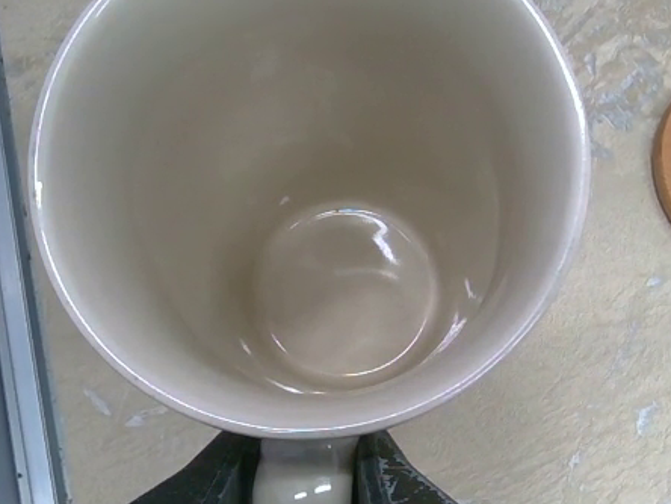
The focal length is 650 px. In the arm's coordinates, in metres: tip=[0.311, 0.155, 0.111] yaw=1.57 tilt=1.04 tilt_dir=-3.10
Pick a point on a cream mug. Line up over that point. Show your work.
Cream mug: at (309, 162)
Spot straight below the gripper: (309, 431)
Error right in the picture ≈ 0.000 m
Error up in the picture ≈ 0.065 m
Picture right, in the arm's axes = (cos(yaw), sin(yaw)) = (cos(1.57), sin(1.57)) = (0.001, 1.000)
Picture up, in the arm's axes = (-sin(yaw), cos(yaw)) = (-1.000, 0.001)
Move = error right × picture right + error up × picture up = 0.000 × (0.001, 1.000) + 0.065 × (-1.000, 0.001) = (-0.065, 0.000) m
Target = tip + move = (0.311, 0.155) + (-0.065, 0.000) = (0.246, 0.155) m
Length of the move = √((-0.065)² + 0.000²) = 0.065 m
Lined up already (within 0.02 m)? 0.065 ≥ 0.02, so no
